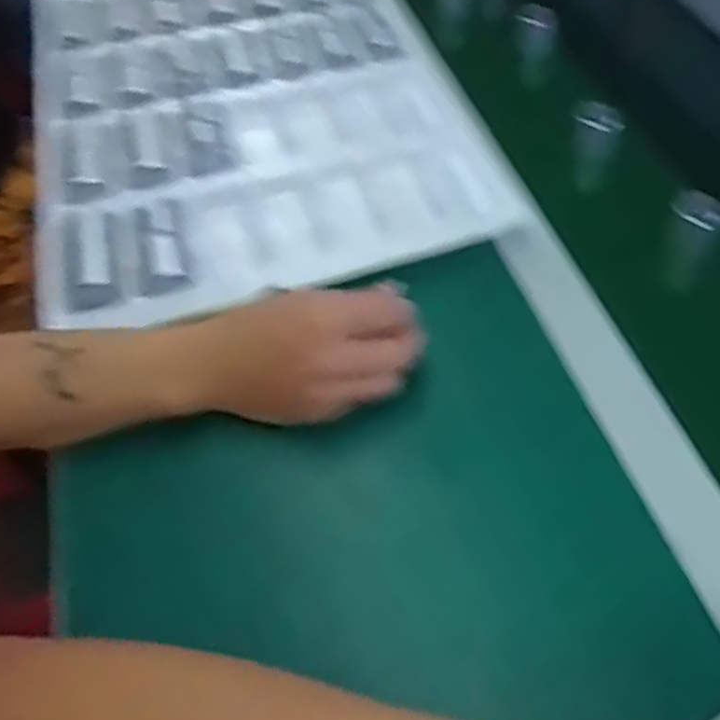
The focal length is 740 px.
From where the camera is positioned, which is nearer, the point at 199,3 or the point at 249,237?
the point at 249,237

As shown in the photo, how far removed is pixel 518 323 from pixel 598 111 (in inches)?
8.30

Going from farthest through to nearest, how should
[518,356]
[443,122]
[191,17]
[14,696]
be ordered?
[191,17] > [443,122] > [518,356] > [14,696]

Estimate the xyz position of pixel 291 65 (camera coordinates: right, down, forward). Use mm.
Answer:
(-60, -255, 628)

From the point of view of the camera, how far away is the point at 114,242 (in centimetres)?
51.9

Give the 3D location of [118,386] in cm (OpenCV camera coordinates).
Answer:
(-12.7, 1.1, 43.3)

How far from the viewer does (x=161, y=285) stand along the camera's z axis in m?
0.497

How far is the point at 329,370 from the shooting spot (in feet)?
1.375

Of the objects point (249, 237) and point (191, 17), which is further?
point (191, 17)

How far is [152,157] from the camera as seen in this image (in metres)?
0.574

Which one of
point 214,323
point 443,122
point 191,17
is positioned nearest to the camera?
point 214,323

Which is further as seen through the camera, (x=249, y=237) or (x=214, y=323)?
(x=249, y=237)

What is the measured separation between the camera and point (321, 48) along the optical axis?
25.44 inches

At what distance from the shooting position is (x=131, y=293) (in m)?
0.496

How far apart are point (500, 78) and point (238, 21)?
257 mm

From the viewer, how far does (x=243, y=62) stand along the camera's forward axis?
644mm

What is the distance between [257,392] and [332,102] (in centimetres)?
30.5

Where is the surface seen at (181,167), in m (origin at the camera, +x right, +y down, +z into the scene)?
(-0.133, -0.147, 0.570)

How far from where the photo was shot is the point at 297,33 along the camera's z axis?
0.662 meters

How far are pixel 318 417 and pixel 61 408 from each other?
0.136 m

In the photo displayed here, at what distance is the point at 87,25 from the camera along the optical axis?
0.699m

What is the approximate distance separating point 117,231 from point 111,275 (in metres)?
0.039

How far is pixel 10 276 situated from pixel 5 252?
2.1cm
